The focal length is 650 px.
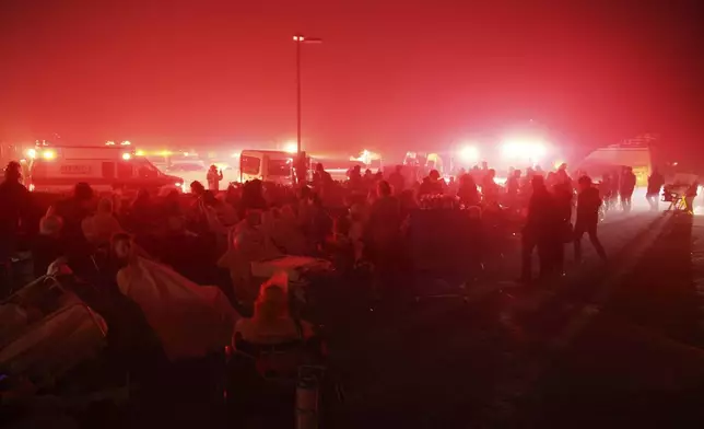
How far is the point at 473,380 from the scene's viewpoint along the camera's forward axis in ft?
20.6

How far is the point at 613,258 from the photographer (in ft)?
44.8

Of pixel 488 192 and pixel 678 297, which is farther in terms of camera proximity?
pixel 488 192

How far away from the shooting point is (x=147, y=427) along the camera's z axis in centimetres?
520

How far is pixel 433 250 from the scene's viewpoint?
8.98 m

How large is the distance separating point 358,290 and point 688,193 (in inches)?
728

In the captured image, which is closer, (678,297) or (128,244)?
(128,244)

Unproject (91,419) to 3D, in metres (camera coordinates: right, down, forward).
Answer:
(-2.05, 1.61, 5.12)

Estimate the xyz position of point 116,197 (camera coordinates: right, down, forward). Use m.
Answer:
(-4.37, -0.31, 12.08)

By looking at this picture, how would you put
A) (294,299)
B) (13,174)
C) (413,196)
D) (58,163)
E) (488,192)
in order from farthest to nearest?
(58,163)
(488,192)
(413,196)
(13,174)
(294,299)

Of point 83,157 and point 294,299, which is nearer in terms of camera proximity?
point 294,299

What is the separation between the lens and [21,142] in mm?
51562

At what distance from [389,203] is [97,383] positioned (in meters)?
4.92

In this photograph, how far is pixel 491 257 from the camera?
477 inches

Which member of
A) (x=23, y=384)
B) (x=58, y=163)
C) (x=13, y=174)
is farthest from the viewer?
(x=58, y=163)

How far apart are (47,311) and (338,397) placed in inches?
125

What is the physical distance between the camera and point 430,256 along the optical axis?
8.98m

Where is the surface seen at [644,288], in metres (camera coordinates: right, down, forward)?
(4.73, 1.19, 10.52)

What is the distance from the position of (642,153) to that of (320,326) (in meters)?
31.8

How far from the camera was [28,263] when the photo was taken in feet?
31.7

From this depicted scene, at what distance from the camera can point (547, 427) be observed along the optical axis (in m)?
5.20

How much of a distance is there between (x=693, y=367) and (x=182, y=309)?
5.21 meters

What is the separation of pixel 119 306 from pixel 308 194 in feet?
18.1
